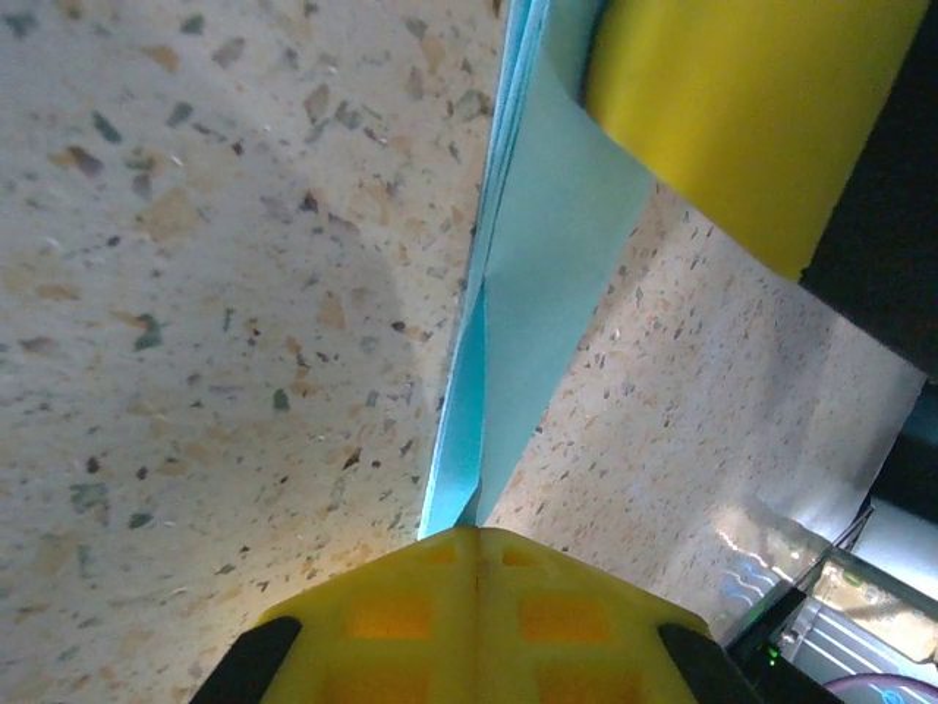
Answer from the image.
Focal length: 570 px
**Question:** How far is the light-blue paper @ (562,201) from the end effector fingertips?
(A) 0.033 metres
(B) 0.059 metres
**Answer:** B

